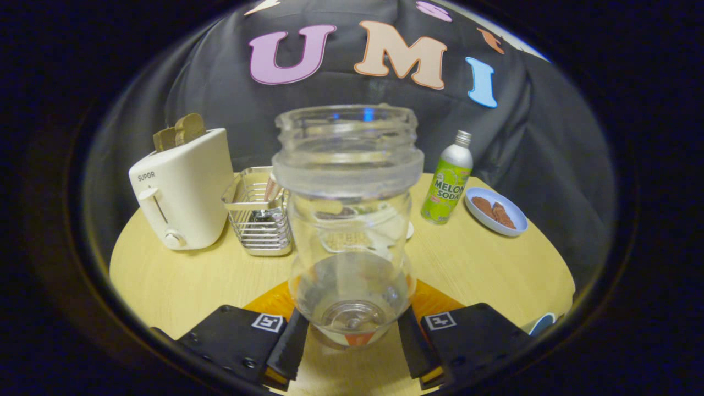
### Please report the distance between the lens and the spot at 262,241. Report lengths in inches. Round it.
8 in

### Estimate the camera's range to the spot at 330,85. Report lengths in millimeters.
444 mm

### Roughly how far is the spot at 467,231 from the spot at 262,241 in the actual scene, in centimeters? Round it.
37 cm

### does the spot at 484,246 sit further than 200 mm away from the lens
yes

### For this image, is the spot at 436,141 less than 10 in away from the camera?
no

